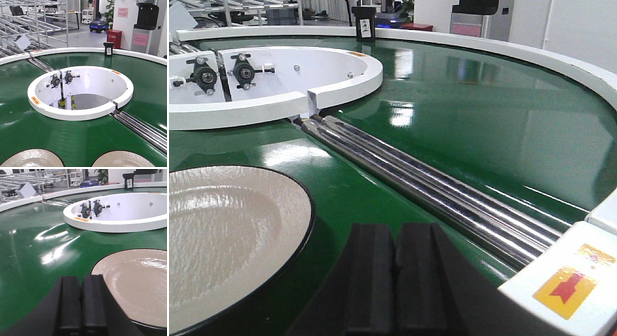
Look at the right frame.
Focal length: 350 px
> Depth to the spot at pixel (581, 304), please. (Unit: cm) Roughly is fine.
25
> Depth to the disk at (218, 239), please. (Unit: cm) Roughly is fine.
32
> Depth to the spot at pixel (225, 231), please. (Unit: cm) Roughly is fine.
33
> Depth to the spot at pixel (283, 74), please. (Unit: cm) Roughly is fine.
109
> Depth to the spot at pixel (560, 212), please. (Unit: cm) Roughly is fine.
39
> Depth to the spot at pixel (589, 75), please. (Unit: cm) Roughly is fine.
87
